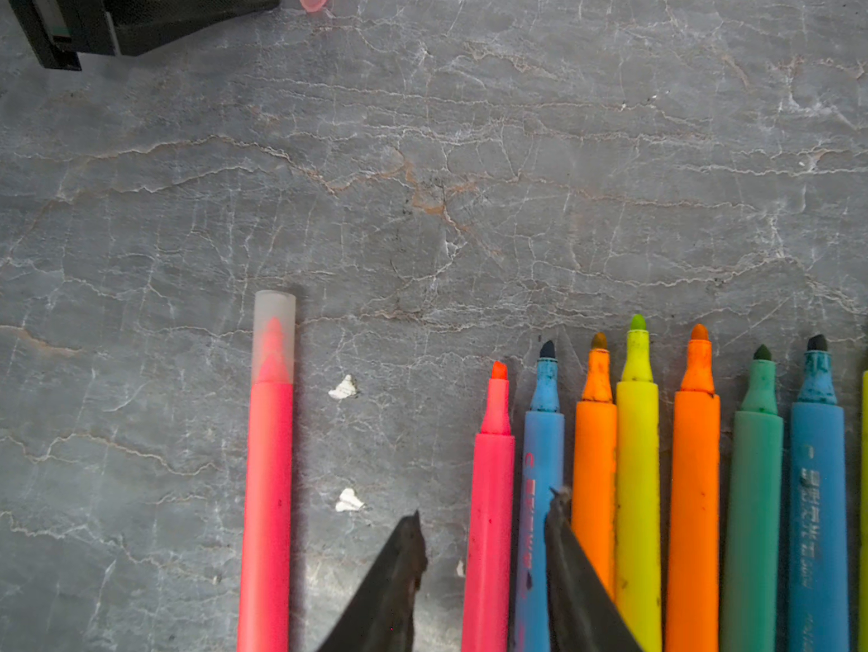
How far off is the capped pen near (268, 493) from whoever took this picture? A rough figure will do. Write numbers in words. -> Fourteen centimetres.
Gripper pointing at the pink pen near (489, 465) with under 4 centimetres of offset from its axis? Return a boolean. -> True
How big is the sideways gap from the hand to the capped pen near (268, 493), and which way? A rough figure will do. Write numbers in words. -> Left: eight centimetres.
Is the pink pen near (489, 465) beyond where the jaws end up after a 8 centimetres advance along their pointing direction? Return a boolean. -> False
